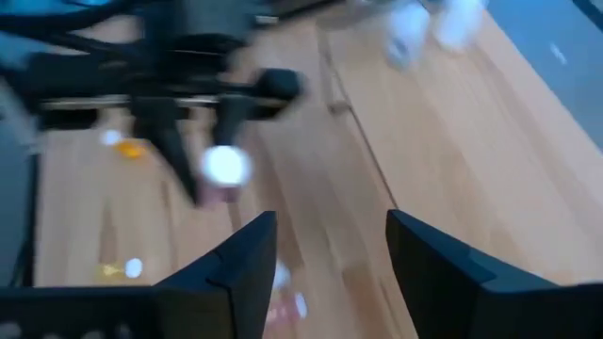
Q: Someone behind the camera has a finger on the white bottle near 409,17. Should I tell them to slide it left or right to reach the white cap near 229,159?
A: left
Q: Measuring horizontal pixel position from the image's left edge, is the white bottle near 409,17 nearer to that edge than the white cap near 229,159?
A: no
